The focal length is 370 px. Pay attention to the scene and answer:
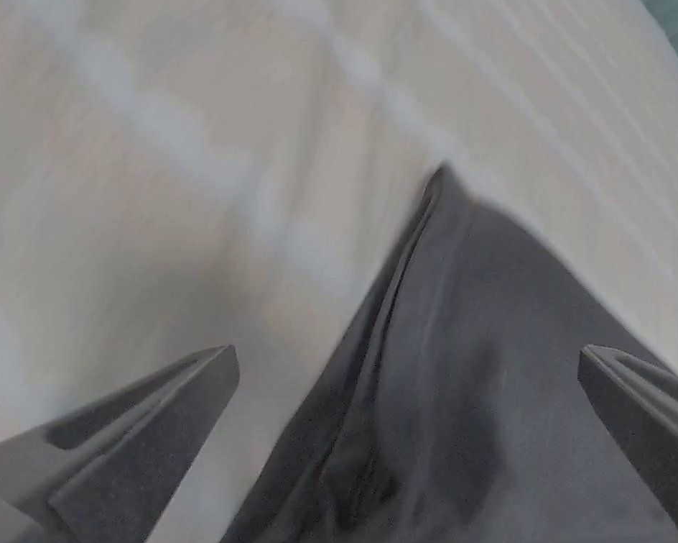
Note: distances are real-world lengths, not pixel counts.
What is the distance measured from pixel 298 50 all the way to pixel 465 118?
0.087 m

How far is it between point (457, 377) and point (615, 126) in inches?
11.16

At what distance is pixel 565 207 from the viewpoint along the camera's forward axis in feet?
0.610

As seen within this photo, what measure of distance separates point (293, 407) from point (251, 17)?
13.3cm

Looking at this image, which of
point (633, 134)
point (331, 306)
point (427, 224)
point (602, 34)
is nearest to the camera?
point (331, 306)

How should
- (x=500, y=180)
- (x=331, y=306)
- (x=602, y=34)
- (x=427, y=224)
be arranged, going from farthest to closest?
(x=602, y=34), (x=500, y=180), (x=427, y=224), (x=331, y=306)

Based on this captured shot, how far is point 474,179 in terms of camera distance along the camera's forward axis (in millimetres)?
157

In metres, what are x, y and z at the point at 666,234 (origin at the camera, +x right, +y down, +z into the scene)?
(0.293, -0.017, 0.258)

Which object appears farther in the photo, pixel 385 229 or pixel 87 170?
pixel 385 229

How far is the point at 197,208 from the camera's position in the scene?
10.4cm

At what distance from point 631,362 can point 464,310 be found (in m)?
0.067

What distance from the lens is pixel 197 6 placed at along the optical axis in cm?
11.0

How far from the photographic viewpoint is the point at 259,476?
0.100 metres

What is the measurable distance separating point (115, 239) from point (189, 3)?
3.39 inches

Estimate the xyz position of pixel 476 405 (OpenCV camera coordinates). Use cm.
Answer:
(4.8, 5.1, 13.2)

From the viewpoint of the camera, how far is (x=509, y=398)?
0.137 metres

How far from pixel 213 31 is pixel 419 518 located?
0.578 ft

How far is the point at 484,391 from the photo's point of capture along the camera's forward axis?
13.4cm

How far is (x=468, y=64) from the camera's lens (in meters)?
0.173

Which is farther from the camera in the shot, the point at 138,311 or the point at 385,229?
the point at 385,229

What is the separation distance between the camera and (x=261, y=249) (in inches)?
4.35

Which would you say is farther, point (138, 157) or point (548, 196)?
point (548, 196)

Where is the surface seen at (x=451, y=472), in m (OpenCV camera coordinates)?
(0.036, 0.072, 0.123)
